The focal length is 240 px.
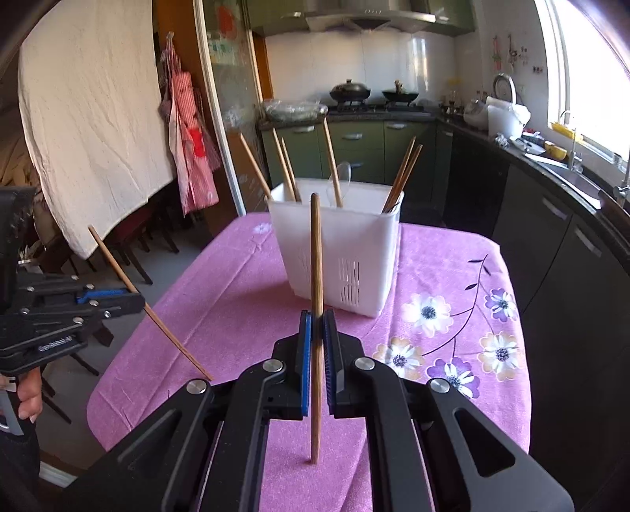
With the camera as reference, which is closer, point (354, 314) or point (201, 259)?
point (354, 314)

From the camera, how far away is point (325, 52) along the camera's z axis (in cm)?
150.9

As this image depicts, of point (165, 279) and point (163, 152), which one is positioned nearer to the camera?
point (163, 152)

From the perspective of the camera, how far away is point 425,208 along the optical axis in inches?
71.35

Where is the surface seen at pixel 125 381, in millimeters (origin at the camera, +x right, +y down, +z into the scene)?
(-288, 185, 252)

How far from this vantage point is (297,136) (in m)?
1.576

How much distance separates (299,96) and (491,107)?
1.564 metres

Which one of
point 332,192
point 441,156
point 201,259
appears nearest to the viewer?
point 332,192

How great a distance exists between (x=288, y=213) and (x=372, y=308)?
0.156 m

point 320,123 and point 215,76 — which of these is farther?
point 320,123

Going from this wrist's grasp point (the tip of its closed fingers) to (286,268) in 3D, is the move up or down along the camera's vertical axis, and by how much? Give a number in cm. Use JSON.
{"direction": "up", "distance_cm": 2.5}

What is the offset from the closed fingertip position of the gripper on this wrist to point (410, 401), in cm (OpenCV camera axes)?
(3.1, 1.0, -6.4)

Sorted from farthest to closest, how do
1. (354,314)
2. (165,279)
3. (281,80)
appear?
(281,80)
(165,279)
(354,314)

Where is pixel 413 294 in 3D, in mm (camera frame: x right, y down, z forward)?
(146, 50, 330)

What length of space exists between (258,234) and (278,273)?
14.2cm

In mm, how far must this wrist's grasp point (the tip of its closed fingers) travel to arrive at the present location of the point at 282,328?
200

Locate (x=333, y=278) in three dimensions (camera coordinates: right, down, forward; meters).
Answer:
(0.024, 0.022, 0.291)

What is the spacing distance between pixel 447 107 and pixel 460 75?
471 mm

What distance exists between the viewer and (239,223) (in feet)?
1.840

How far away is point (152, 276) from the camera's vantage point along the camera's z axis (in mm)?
1627

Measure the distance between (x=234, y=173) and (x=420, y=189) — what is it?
1.390 meters

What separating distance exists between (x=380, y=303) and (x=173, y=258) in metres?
1.933

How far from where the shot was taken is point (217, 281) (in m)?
0.407

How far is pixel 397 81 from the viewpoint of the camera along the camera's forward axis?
1257 millimetres

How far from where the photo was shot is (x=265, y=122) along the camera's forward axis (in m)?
1.573

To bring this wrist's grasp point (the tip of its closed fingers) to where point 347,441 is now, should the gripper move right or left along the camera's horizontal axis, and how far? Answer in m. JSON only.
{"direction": "right", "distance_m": 0.034}

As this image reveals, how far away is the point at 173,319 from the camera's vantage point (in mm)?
346
